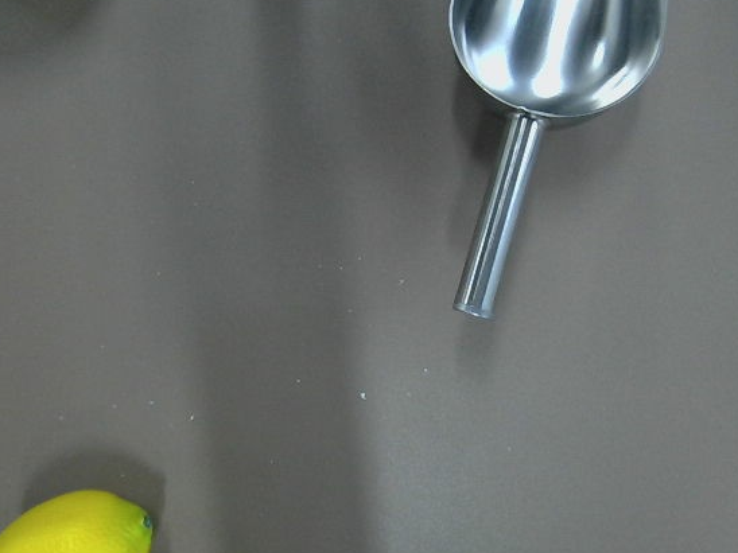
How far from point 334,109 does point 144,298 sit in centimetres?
14.9

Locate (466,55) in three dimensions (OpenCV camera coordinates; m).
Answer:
(0.045, -0.103, 0.289)

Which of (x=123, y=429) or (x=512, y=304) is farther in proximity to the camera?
(x=123, y=429)

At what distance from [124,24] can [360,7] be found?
13.1cm

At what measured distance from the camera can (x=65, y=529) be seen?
1.011 ft

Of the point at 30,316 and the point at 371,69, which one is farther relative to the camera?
the point at 30,316

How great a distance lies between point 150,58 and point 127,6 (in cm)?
3.2

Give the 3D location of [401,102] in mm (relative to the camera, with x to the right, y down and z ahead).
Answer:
(18, -93, 332)

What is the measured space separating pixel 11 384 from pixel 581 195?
1.104 feet

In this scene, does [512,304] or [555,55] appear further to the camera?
[512,304]

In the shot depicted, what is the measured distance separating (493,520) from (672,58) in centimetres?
26.2

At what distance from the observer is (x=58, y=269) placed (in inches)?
13.90

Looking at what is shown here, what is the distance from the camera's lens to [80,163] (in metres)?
0.348

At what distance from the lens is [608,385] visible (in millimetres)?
332

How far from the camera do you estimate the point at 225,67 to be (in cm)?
33.9

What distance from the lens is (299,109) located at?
1.104ft

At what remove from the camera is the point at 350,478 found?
34.6 cm

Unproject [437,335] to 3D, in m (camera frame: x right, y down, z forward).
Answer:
(0.037, 0.032, 0.338)

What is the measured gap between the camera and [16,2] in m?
0.346

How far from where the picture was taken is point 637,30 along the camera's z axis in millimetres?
290

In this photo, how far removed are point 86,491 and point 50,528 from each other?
3.0cm

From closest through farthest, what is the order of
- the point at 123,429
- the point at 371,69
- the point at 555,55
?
1. the point at 555,55
2. the point at 371,69
3. the point at 123,429

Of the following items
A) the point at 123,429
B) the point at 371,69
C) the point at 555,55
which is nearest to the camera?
the point at 555,55
